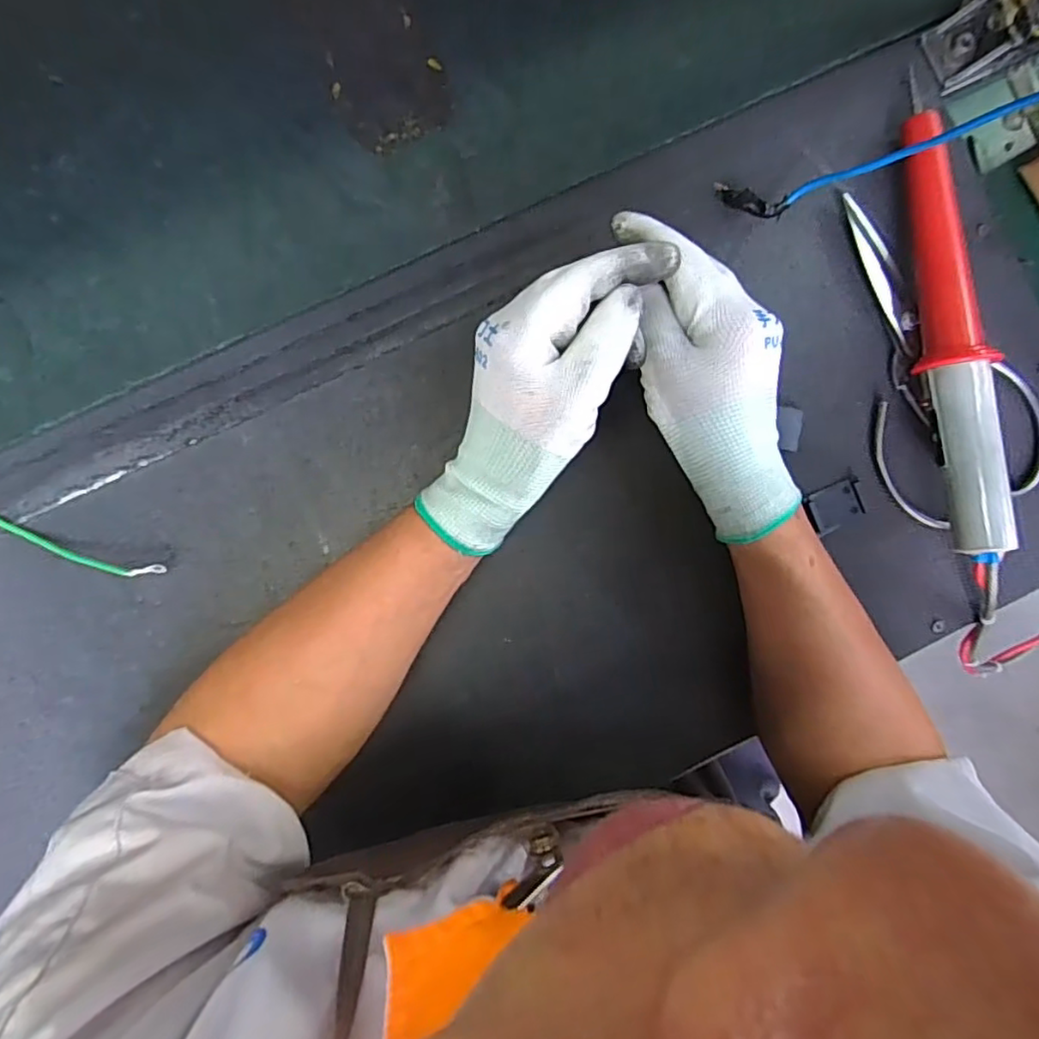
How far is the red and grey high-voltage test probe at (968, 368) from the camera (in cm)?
35.5
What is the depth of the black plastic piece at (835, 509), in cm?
37.2
